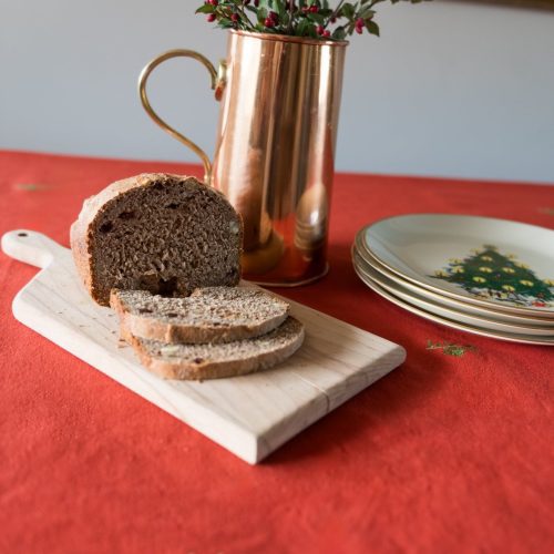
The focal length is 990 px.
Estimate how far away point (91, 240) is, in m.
0.764
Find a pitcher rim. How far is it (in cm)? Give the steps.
Location: (290, 39)
Edges: (229, 31), (349, 43)
Size in pixels = sqrt((349 - 229)**2 + (43 - 31)**2) = 121 px
Physical size ~ 9.5 cm
Distance = focal length * physical size / size in pixels = 990 * 9.5 / 121 = 77.7 cm
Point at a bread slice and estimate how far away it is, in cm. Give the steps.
Location: (218, 355)
Edges: (141, 361), (300, 344)
Size in pixels = sqrt((300 - 141)**2 + (361 - 344)**2) = 160 px
Physical size ~ 11.4 cm
Distance = focal length * physical size / size in pixels = 990 * 11.4 / 160 = 70.5 cm
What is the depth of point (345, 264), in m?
0.947
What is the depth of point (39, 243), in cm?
89.0
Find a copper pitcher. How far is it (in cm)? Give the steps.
Location: (274, 146)
Edges: (260, 33), (289, 284)
Size in pixels = sqrt((289 - 260)**2 + (284 - 33)**2) = 253 px
Physical size ~ 21.0 cm
Distance = focal length * physical size / size in pixels = 990 * 21.0 / 253 = 82.2 cm
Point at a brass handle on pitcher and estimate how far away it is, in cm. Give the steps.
Location: (162, 123)
Edges: (174, 50), (206, 183)
Size in pixels = sqrt((206 - 174)**2 + (183 - 50)**2) = 137 px
Physical size ~ 11.5 cm
Distance = focal length * physical size / size in pixels = 990 * 11.5 / 137 = 83.1 cm
